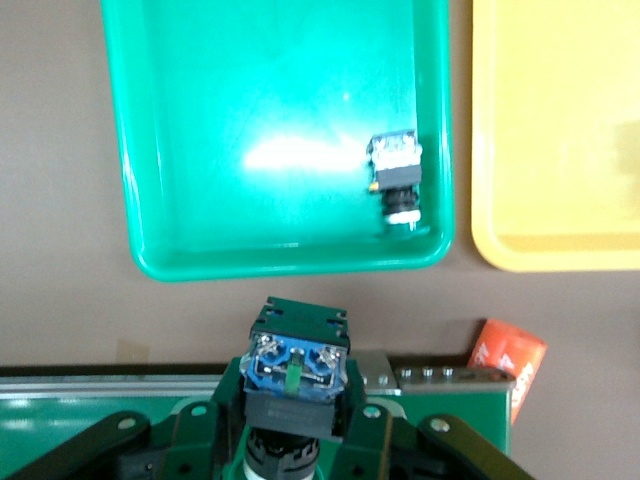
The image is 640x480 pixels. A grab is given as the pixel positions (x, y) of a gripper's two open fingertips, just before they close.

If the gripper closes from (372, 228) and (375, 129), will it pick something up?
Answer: Yes

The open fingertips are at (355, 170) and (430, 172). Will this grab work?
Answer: Yes

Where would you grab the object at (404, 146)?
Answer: [[390, 123], [392, 231]]

